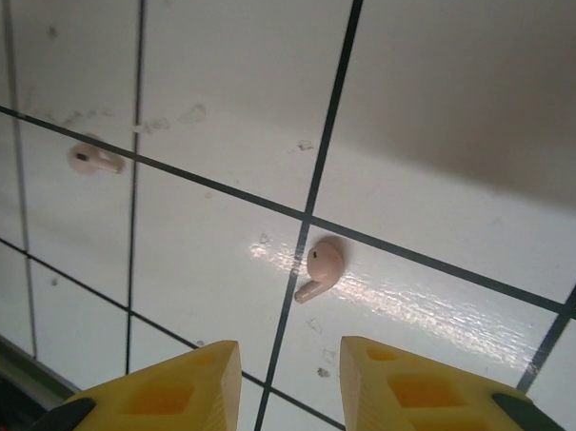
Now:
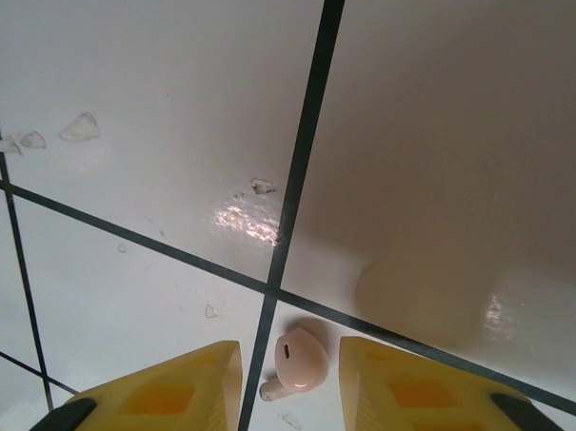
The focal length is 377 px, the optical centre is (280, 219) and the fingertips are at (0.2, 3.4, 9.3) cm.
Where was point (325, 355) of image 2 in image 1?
[341, 261]
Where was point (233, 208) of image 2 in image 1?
[285, 162]
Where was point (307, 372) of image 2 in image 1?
[328, 268]
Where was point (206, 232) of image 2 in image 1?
[266, 179]
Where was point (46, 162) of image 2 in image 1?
[167, 138]
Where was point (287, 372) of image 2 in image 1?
[314, 267]
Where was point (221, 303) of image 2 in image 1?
[272, 231]
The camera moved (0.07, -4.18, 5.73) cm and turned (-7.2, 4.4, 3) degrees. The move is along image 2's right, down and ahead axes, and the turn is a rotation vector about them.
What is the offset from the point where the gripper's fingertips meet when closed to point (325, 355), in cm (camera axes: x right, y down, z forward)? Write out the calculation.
Match in image 1: (341, 261)
Lens distortion: small
Corrected for the turn = (341, 261) rotated by (7.2, -4.4, -3) degrees = (312, 211)
Disparity in y = 211 − 355 = -144 px
Pixels from centre = 211 − 219 = -8 px
Depth = (focal length × move down − pixels from centre × move ahead) ÷ disparity = (377 × (-4.18) − (-8) × 5.73) ÷ (-144) = (-1575.86 − (-45.84)) ÷ (-144) = -1530.02 ÷ (-144) = 10.6 cm
Right of the camera = (x − centre x) × depth ÷ focal length = (325 − 280) × 10.6 ÷ 377 = 1.3 cm
Down from the camera = (y − centre y) × depth ÷ focal length = (355 − 219) × 10.6 ÷ 377 = 3.8 cm
From the fingertips = (right, down, depth) − fingertips = (1.3, 3.8, 10.6) − (0.2, 3.4, 9.3) = (1.1, 0.4, 1.3) cm
Between the fingers? maybe
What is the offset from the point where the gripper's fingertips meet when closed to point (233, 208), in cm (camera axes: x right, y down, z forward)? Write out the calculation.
Match in image 1: (285, 162)
Lens distortion: small
Corrected for the turn = (285, 162) rotated by (7.2, -4.4, -3) degrees = (251, 113)
Disparity in y = 113 − 208 = -95 px
Pixels from centre = 113 − 219 = -106 px
Depth = (focal length × move down − pixels from centre × move ahead) ÷ disparity = (377 × (-4.18) − (-106) × 5.73) ÷ (-95) = (-1575.86 − (-607.38)) ÷ (-95) = -968.48 ÷ (-95) = 10.2 cm
Right of the camera = (x − centre x) × depth ÷ focal length = (233 − 280) × 10.2 ÷ 377 = -1.3 cm
Down from the camera = (y − centre y) × depth ÷ focal length = (208 − 219) × 10.2 ÷ 377 = -0.3 cm
From the fingertips = (right, down, depth) − fingertips = (-1.3, -0.3, 10.2) − (0.2, 3.4, 9.3) = (-1.5, -3.7, 0.9) cm
Between the fingers? no
